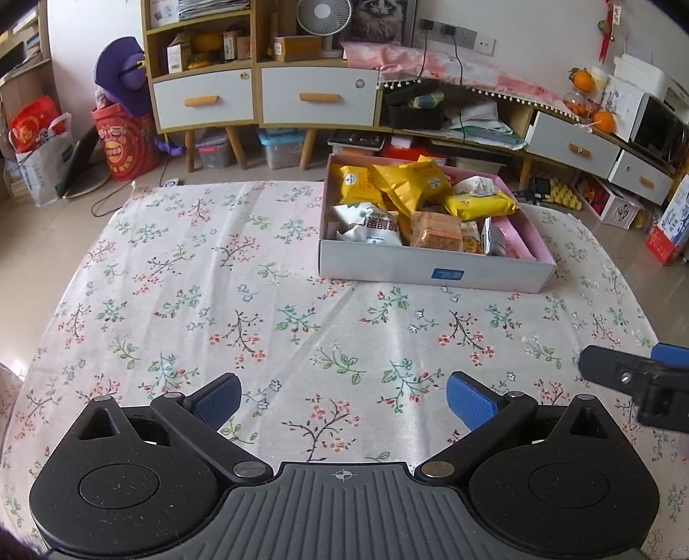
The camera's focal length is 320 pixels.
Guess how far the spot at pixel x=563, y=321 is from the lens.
29.9 cm

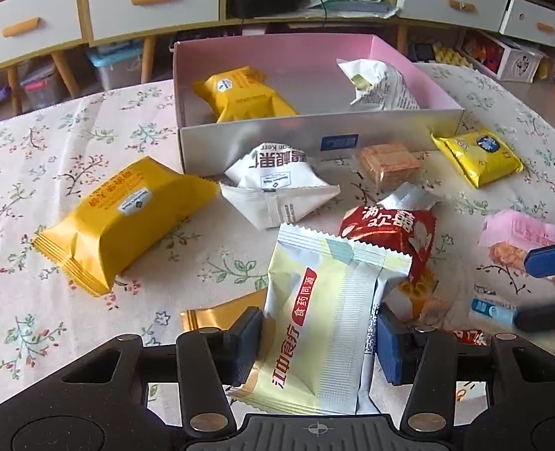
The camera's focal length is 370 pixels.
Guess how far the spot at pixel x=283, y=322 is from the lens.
14.7 cm

